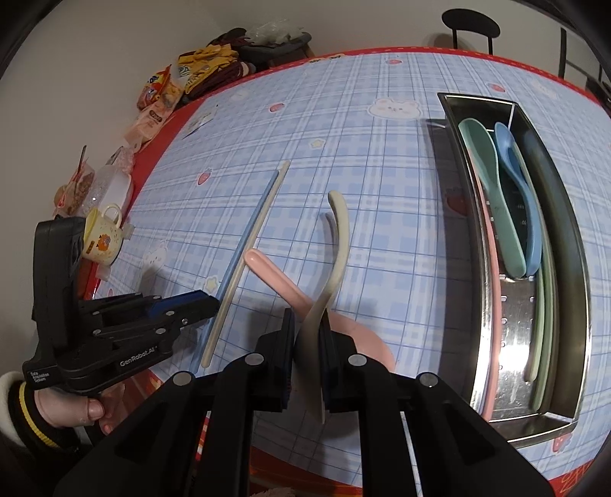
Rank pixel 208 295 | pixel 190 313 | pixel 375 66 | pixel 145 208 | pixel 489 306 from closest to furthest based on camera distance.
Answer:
pixel 489 306
pixel 190 313
pixel 208 295
pixel 375 66
pixel 145 208

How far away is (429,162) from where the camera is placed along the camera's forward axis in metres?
0.184

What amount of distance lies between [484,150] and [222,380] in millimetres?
240

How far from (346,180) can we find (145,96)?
80.2 centimetres

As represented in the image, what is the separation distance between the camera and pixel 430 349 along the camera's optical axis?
0.423ft

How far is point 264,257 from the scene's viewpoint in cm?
20.3

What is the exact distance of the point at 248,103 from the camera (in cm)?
37.6

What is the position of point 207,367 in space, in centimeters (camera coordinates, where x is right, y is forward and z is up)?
(-8.9, 18.4, -10.4)

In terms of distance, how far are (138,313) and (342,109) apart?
0.324 m

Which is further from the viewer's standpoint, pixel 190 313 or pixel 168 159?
pixel 168 159

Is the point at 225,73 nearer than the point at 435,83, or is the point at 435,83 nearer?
the point at 435,83

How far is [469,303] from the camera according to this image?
0.425 feet

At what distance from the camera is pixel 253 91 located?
1.307 ft

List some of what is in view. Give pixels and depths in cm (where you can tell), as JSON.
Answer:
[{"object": "blue spoon", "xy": [533, 223]}, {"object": "green spoon", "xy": [492, 190], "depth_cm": 13.3}, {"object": "steel tray", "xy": [583, 305]}, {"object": "yellow cup", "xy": [102, 236], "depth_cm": 30.5}, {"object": "cream spoon", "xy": [341, 246], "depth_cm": 14.7}, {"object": "pink spoon", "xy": [275, 275], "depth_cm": 18.8}]

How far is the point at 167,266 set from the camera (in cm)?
26.2

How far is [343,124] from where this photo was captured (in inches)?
9.67

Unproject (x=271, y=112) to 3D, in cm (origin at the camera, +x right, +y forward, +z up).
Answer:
(-5.2, 32.1, 22.4)

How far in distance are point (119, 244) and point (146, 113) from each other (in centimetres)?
50.4
